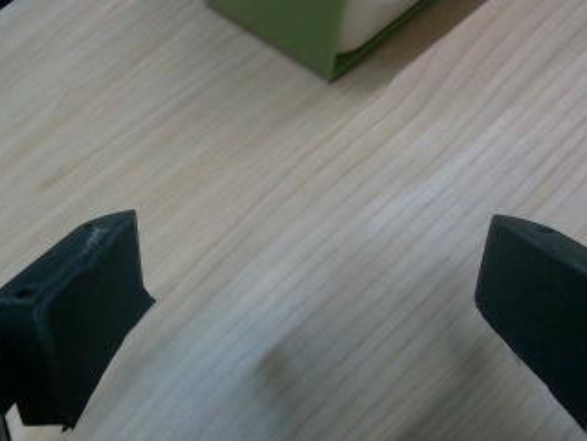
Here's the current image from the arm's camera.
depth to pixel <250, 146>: 17 centimetres
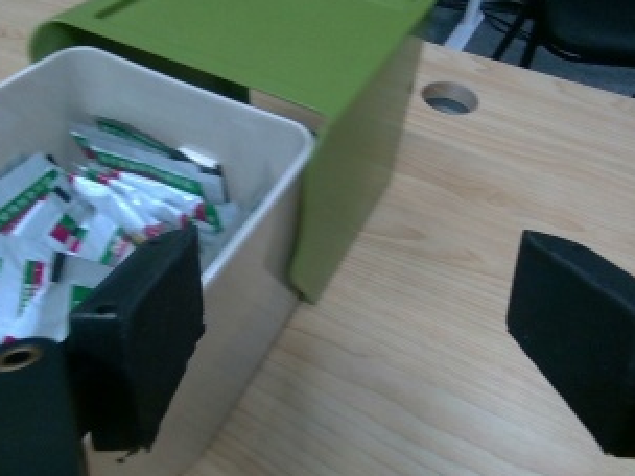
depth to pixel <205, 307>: 14 centimetres
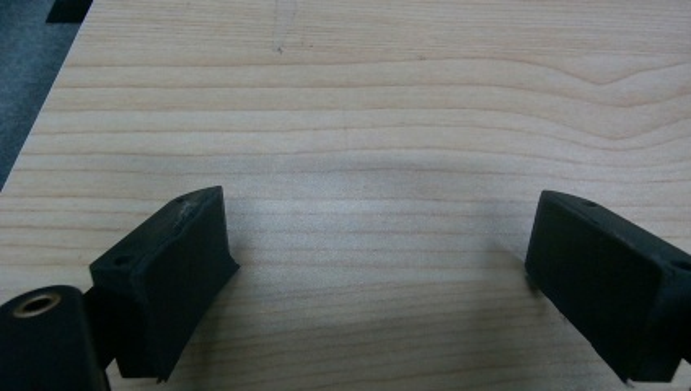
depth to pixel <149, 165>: 11 centimetres
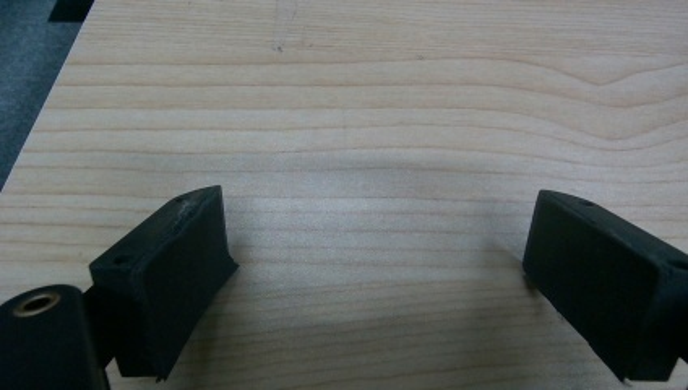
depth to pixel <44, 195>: 11 centimetres
